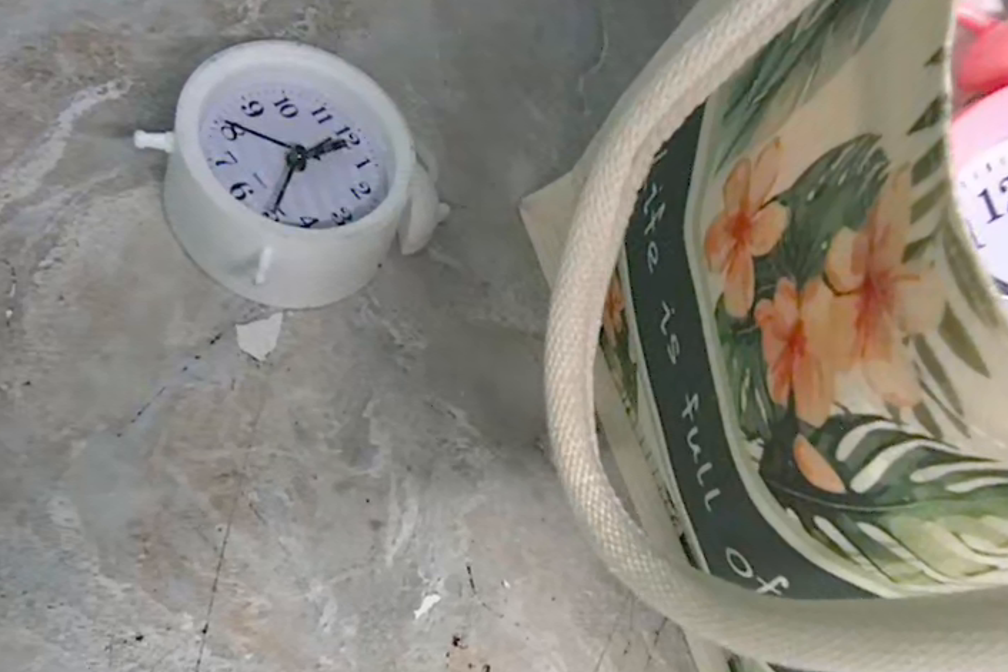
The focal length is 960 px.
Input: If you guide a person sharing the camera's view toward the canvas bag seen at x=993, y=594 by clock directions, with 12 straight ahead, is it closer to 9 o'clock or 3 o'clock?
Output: 3 o'clock
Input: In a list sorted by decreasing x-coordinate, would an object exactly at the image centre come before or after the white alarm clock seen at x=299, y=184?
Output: before
